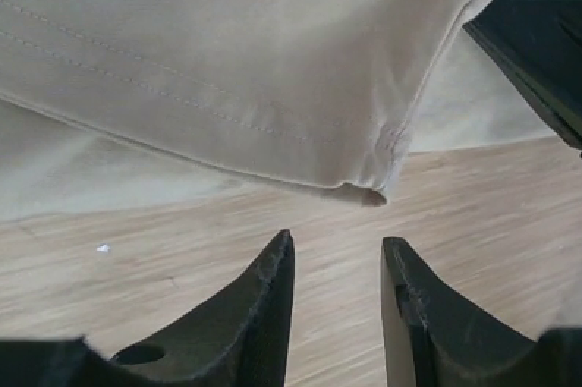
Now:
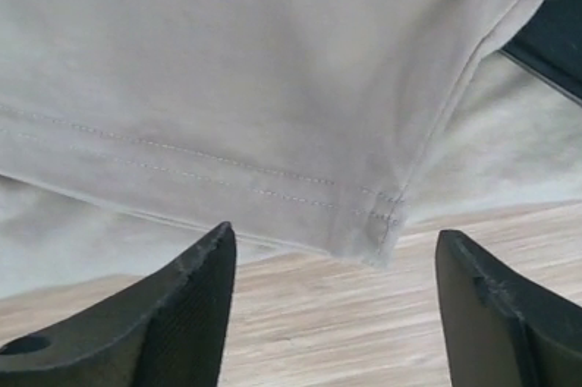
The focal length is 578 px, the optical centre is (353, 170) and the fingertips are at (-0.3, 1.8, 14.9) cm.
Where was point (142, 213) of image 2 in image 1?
[133, 140]
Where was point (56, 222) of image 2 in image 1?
[15, 145]
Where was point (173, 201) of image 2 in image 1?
[171, 130]
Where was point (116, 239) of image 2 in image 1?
[83, 169]
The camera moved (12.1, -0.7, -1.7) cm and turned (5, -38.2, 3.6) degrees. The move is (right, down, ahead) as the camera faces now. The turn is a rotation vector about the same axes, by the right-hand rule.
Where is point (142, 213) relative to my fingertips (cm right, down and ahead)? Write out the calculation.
Same point in image 1: (133, 140)
Lens distortion: small
With the camera's turn undone = (133, 140) rotated by (-5, 38.2, -3.6) degrees = (534, 194)
Shift in x = 534 - 142 = 392 px
Pixels from centre = 534 - 353 = 181 px
Depth = (focal length × move right - pixels from centre × move ahead) / shift = (578 × 12.1 - 181 × (-1.7)) / 392 = (6993.8 - (-307.7)) / 392 = 7301.5 / 392 = 18.6 cm
Right of the camera = (x - centre x) × depth / focal length = (142 - 353) × 18.6 / 578 = -6.8 cm
Down from the camera = (y - centre y) × depth / focal length = (213 - 170) × 18.6 / 578 = 1.4 cm
Offset = (right, down, depth) - fingertips = (-6.8, 1.4, 18.6) - (-0.3, 1.8, 14.9) = (-6.5, -0.4, 3.7) cm
Between the fingers? no
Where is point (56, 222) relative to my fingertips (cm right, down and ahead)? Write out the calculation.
Same point in image 1: (15, 145)
Lens distortion: small
With the camera's turn undone = (15, 145) rotated by (-5, 38.2, -3.6) degrees = (434, 204)
Shift in x = 434 - 56 = 378 px
Pixels from centre = 434 - 353 = 81 px
Depth = (focal length × move right - pixels from centre × move ahead) / shift = (578 × 12.1 - 81 × (-1.7)) / 378 = (6993.8 - (-137.7)) / 378 = 7131.5 / 378 = 18.9 cm
Right of the camera = (x - centre x) × depth / focal length = (56 - 353) × 18.9 / 578 = -9.7 cm
Down from the camera = (y - centre y) × depth / focal length = (222 - 170) × 18.9 / 578 = 1.7 cm
Offset = (right, down, depth) - fingertips = (-9.7, 1.7, 18.9) - (-0.3, 1.8, 14.9) = (-9.4, -0.1, 4.0) cm
Between the fingers? no
